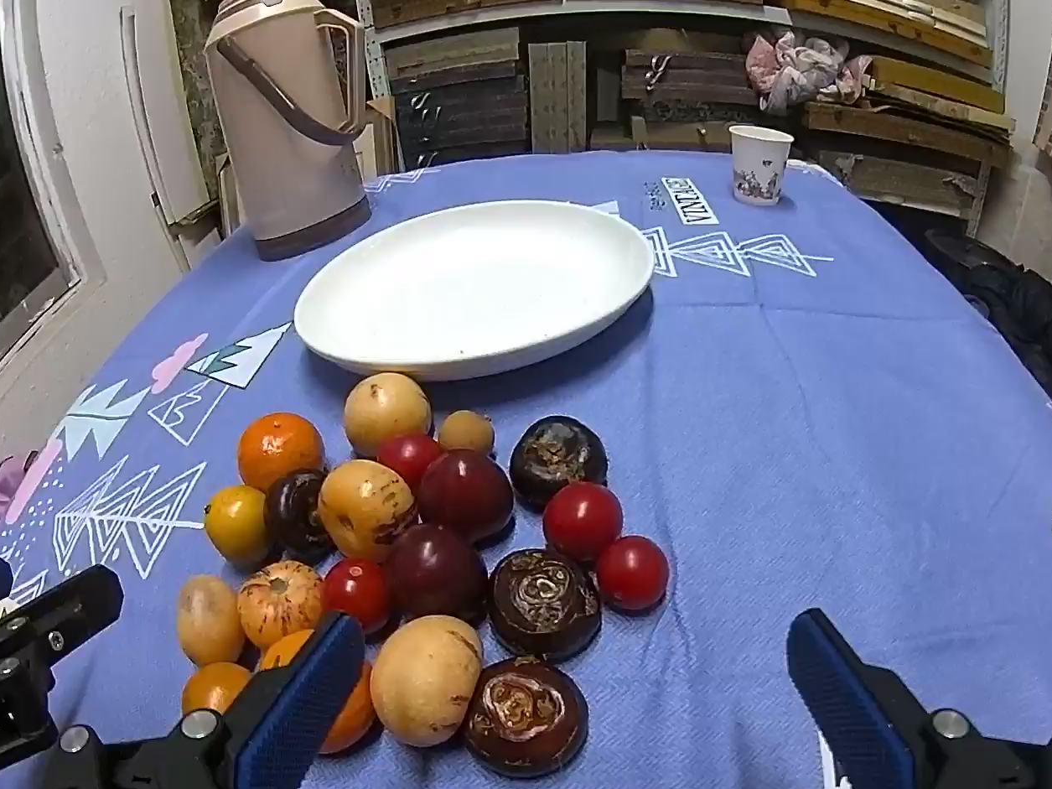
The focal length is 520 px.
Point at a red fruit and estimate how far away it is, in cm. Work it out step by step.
Pixel: (583, 519)
Opposite edges: (554, 547), (610, 491)
Size in the image = √((610 - 554)² + (547 - 491)²) = 79 px
Actual size ≈ 3.1 cm
Distance = focal length · actual size / size in the image = 520 · 3.1 / 79 = 20.4 cm
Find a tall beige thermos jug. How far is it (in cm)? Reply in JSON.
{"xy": [286, 114], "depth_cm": 37.7}
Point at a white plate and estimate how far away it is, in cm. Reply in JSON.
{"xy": [481, 288], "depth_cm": 36.7}
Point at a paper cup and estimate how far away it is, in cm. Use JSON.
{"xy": [760, 152], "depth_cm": 44.5}
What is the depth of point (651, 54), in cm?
104.1
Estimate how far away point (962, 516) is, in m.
0.21
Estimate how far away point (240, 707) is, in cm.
6.8
